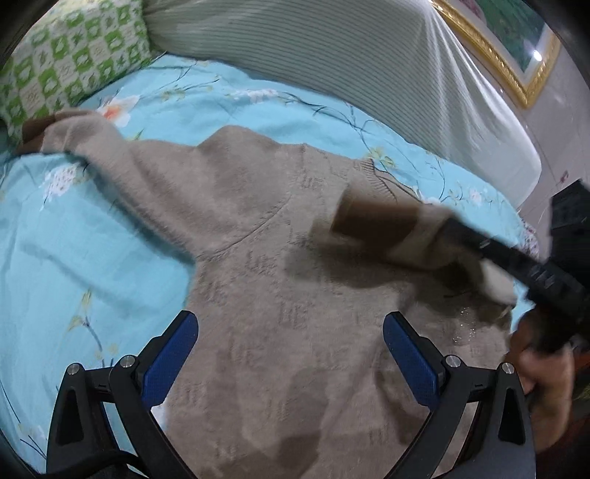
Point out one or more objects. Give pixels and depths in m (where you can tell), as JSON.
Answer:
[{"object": "brown cuff", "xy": [31, 136]}, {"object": "green-and-white patterned pillow", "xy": [70, 63]}, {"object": "beige knitted sweater", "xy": [258, 258], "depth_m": 0.189}, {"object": "striped grey-white bolster", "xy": [332, 74], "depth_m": 0.339}, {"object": "light blue floral bedsheet", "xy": [92, 240]}]

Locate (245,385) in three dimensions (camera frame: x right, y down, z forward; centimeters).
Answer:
(-3.2, 9.6, 13.5)

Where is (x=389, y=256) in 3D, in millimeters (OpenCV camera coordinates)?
(96, 9, 207)

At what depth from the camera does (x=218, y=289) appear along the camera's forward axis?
0.539 ft

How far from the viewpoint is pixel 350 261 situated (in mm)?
215

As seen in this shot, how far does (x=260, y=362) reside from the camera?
146 mm

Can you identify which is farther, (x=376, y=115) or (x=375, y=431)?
(x=376, y=115)

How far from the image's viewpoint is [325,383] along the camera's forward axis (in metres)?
0.14

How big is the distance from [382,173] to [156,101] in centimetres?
36.3

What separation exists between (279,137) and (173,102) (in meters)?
0.16

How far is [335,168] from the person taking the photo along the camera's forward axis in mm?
278

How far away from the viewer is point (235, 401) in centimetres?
12.6

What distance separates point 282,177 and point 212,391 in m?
0.21

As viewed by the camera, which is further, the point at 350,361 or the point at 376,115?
the point at 376,115

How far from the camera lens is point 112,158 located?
14.0 cm

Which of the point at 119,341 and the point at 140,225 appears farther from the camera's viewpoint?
the point at 140,225

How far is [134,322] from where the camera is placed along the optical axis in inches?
5.05

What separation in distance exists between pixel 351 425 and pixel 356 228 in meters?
0.16
